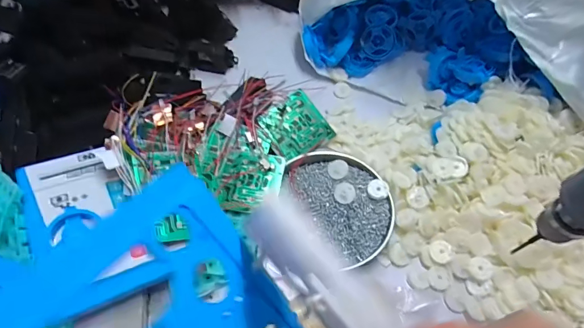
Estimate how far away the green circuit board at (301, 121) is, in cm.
45.1
